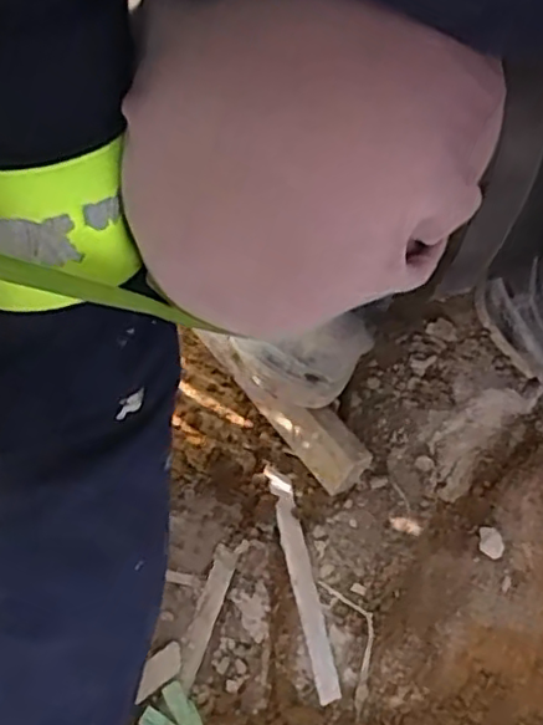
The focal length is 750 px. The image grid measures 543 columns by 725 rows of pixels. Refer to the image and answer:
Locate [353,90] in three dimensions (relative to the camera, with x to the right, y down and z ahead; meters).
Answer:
(0.025, -0.081, 0.231)

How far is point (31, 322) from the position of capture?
271 mm

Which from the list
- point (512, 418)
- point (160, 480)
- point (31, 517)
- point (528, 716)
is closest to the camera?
point (31, 517)

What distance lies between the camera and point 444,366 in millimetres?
611

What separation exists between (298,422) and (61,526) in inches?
11.77

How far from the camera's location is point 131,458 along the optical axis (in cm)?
32.4

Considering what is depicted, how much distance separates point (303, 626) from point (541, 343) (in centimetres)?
27.2

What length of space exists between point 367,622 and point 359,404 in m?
0.180

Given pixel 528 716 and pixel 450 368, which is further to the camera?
pixel 450 368

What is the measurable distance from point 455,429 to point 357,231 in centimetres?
36.5

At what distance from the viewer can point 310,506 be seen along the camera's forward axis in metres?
0.570

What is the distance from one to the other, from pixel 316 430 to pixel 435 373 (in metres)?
0.114

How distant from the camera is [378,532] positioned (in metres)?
0.561

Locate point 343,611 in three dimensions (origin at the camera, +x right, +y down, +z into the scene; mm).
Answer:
(52, 180, 525)

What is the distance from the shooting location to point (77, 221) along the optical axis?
0.254 metres

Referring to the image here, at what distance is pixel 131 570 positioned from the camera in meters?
0.332

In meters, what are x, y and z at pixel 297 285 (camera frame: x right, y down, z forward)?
(0.009, -0.024, 0.245)

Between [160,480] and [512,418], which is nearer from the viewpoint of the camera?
[160,480]

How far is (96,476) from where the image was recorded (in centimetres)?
31.3

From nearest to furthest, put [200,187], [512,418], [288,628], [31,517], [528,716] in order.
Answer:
[200,187] → [31,517] → [528,716] → [288,628] → [512,418]

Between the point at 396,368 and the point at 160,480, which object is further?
the point at 396,368

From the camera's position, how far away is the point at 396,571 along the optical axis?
0.541m

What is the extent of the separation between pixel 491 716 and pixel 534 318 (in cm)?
28.0
